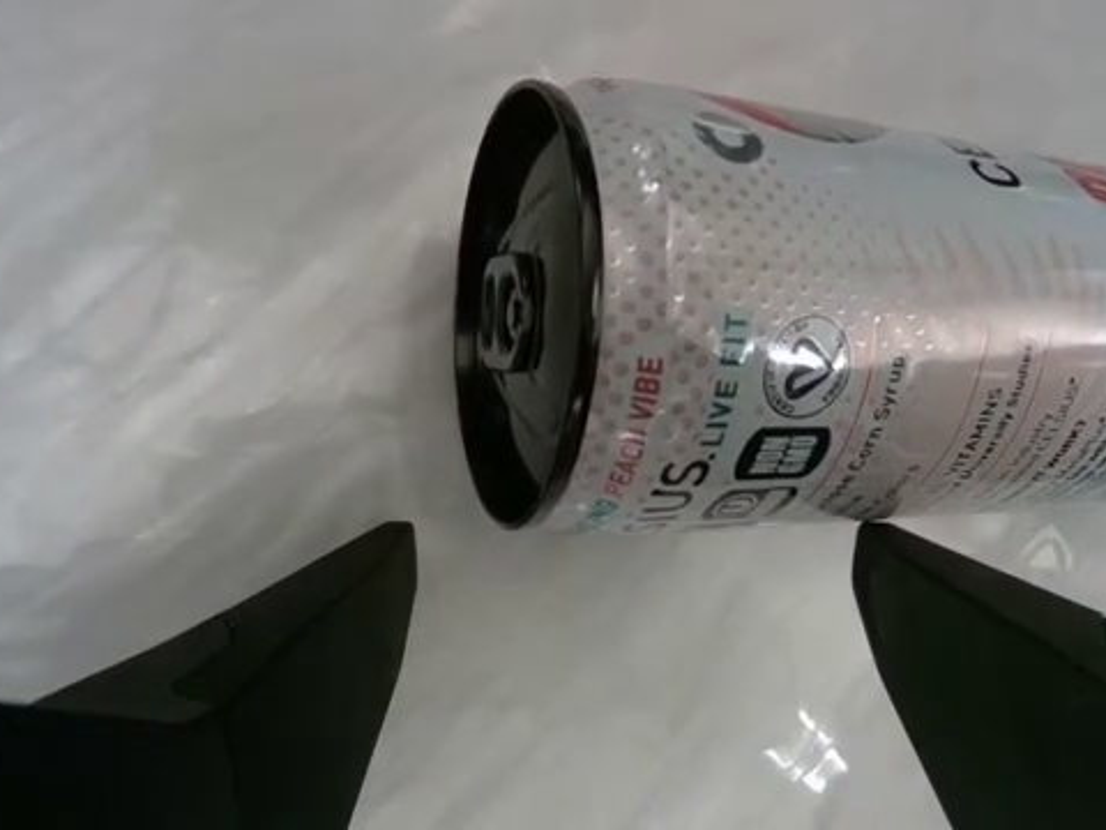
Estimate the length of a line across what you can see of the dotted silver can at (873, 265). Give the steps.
Actual size ≈ 5.3 cm
Endpoints: (873, 125), (873, 519)
Size in the image = 519 - 125 = 394 px
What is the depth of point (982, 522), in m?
0.16
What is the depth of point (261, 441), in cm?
11.2
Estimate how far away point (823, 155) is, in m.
0.09
